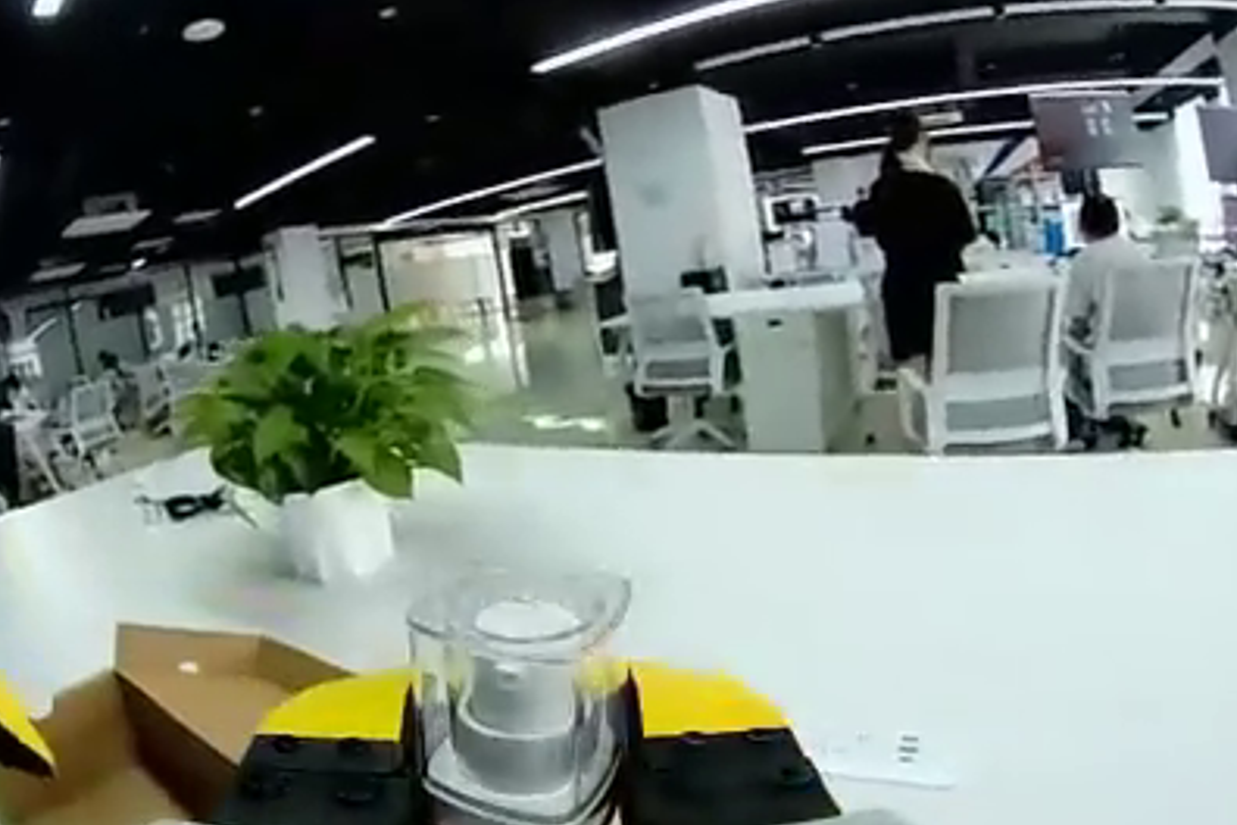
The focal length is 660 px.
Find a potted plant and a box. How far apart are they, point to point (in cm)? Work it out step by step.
Potted plant: at (320, 423), depth ~ 71.8 cm
Box: at (148, 735), depth ~ 40.3 cm
Gap in the image plane ~ 24.3 cm
Depth gap = 71.8 - 40.3 = 31.5 cm
Total distance = sqrt(gap in the image plane**2 + depth gap**2) = sqrt(24.3**2 + 31.5**2) = 39.8 cm
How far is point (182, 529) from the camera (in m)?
1.065
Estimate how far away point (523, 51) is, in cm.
408.4
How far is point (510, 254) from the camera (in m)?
5.456
